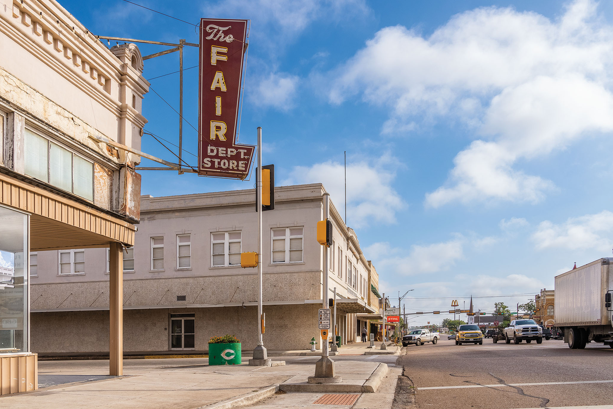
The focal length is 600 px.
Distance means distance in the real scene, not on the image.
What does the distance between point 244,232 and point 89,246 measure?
18.0m

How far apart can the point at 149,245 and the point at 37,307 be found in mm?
7700

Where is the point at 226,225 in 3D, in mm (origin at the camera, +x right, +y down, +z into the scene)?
(-4495, 1170, 33731)

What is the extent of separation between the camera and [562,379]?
1284cm

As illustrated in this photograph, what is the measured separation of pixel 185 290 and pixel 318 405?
82.7 feet

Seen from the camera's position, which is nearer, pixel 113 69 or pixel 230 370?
pixel 113 69

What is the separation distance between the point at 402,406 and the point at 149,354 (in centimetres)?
2333

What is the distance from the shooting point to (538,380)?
42.0 ft

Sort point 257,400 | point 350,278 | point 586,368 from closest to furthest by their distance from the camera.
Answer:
point 257,400 < point 586,368 < point 350,278

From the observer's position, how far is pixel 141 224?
35.1 meters

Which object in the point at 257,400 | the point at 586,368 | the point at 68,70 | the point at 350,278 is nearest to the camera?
the point at 257,400

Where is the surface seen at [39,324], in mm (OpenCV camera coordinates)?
(-16022, 7194, 35811)

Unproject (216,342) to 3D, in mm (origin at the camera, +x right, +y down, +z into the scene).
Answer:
(-2969, 4554, 19889)

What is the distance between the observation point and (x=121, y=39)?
1449 centimetres

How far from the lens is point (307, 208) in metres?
32.5

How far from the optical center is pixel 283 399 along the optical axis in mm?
10503

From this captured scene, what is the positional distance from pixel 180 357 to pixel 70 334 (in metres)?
10.1

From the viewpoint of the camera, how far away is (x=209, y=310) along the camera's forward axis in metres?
33.7

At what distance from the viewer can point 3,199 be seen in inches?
401

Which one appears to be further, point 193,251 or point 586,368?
point 193,251

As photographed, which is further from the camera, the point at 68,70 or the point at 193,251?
the point at 193,251

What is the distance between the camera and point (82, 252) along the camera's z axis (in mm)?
35659

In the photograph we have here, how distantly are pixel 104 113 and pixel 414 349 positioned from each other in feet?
102
